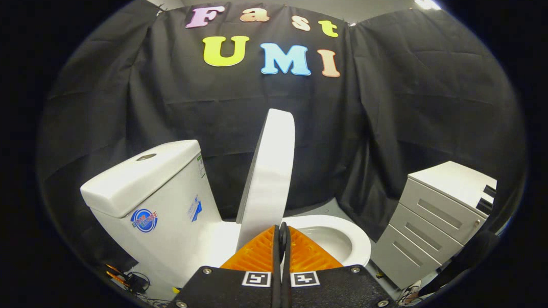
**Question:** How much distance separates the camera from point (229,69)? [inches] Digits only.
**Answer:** 36.7

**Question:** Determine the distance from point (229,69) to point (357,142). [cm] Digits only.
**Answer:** 118.0

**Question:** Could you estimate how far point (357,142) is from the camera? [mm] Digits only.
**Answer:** 1244

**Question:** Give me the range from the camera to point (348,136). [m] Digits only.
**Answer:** 1.261

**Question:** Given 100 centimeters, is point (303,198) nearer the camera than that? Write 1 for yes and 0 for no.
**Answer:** 0

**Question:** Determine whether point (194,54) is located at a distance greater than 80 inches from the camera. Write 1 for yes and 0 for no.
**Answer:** 0

